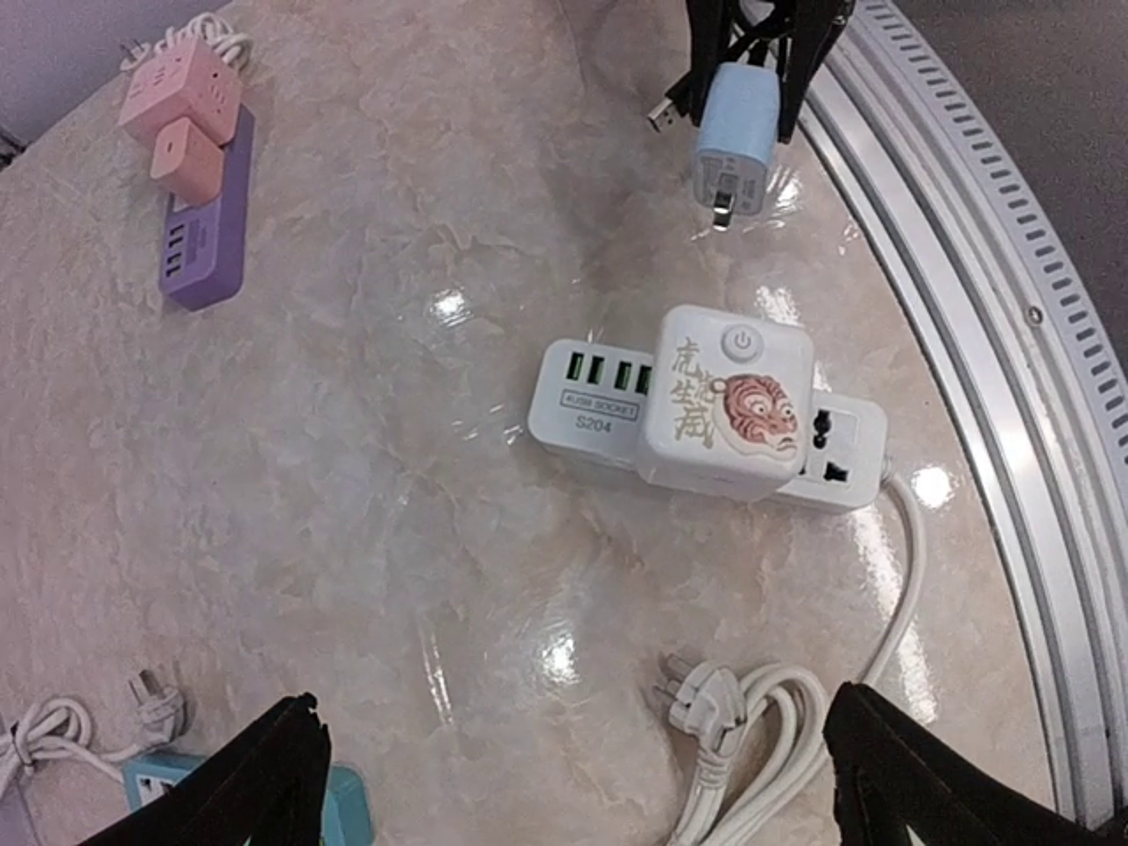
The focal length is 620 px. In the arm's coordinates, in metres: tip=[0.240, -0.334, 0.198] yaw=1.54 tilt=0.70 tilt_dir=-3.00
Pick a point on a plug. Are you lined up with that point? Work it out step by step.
Plug: at (734, 148)
Where the gripper would land if lowered straight down: (634, 625)
Error right in the image ≈ 0.047 m
Error up in the image ≈ 0.157 m
Image right, in the arm's axes = (cos(yaw), sin(yaw)) = (cos(1.54), sin(1.54)) = (0.031, 1.000)
Image up, in the arm's axes = (-sin(yaw), cos(yaw)) = (-1.000, 0.031)
Move = error right × image right + error up × image up = 0.047 × (0.031, 1.000) + 0.157 × (-1.000, 0.031) = (-0.156, 0.052) m
Goal = tip + move = (0.240, -0.334) + (-0.156, 0.052) = (0.084, -0.282) m
Distance to move = √((-0.156)² + 0.052²) = 0.164 m
Lined up (within 0.02 m)? 0.164 ≥ 0.02, so no
